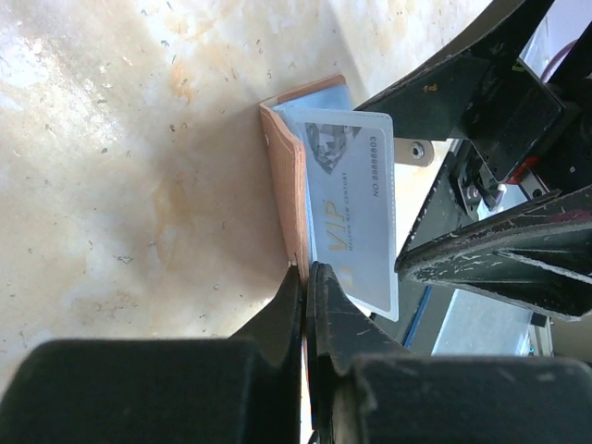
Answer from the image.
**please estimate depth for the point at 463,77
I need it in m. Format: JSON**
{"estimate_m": 0.193}

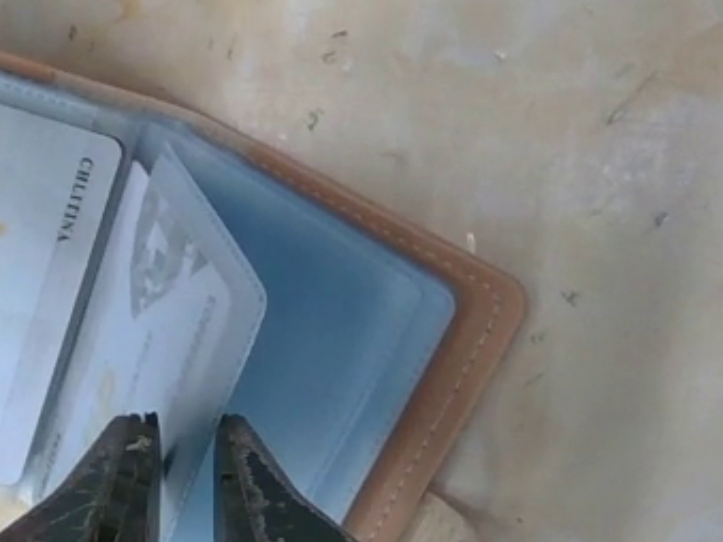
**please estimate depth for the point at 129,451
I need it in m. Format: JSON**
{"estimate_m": 0.117}

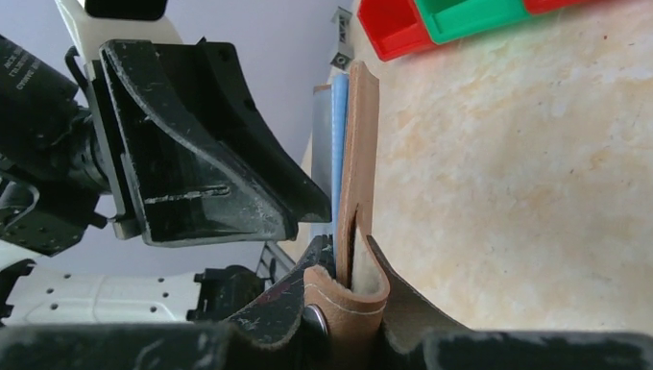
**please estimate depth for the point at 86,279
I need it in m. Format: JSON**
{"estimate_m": 0.489}

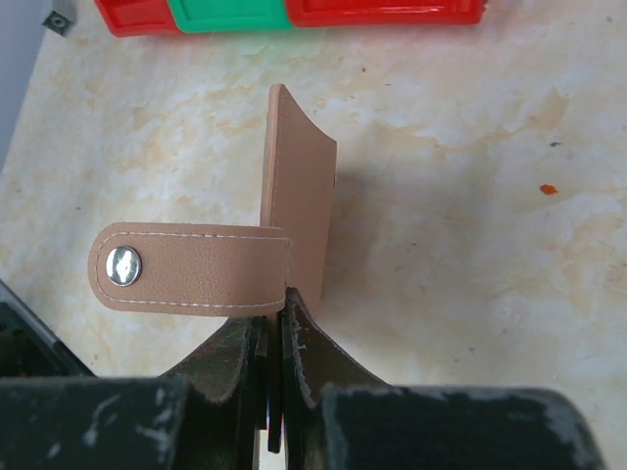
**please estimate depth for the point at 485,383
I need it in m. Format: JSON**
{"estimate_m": 0.202}

